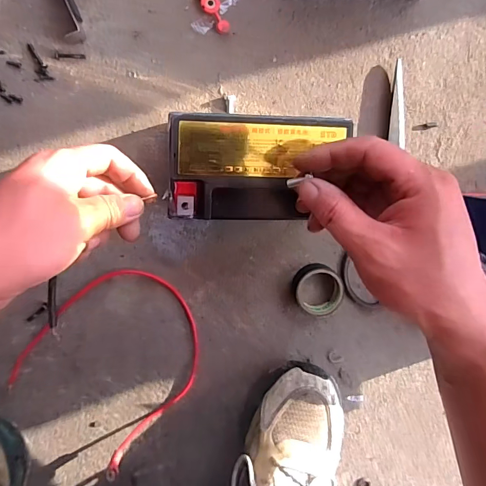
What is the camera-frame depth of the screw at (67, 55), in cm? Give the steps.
Edges: (53, 55), (86, 58)
Physical span across the view ~ 3.0 cm
Span in pixels = sqrt((86 - 53)**2 + (58 - 55)**2) = 33 px
Focal length ~ 390 px
Depth = focal length * physical span / span in pixels = 390 * 3.0 / 33 = 35.5 cm
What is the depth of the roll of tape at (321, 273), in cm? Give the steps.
Edges: (317, 263), (317, 317)
Physical span across the view ~ 5.6 cm
Span in pixels = 317 - 263 = 54 px
Depth = focal length * physical span / span in pixels = 390 * 5.6 / 54 = 40.4 cm
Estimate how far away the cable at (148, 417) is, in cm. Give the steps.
Edges: (139, 270), (108, 480)
Physical span across the view ~ 20.9 cm
Span in pixels = sqrt((139 - 108)**2 + (480 - 270)**2) = 212 px
Depth = focal length * physical span / span in pixels = 390 * 20.9 / 212 = 38.4 cm
